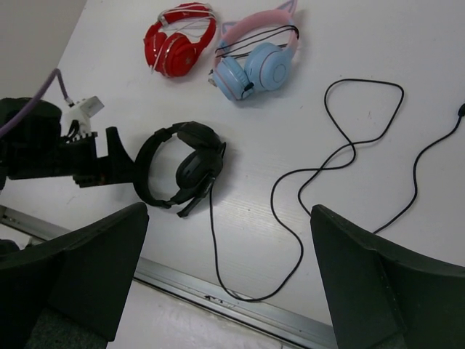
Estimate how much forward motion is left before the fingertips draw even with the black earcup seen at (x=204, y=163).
I'd say 24.4 centimetres.

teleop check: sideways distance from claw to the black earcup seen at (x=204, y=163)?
Something like 5.5 centimetres left.

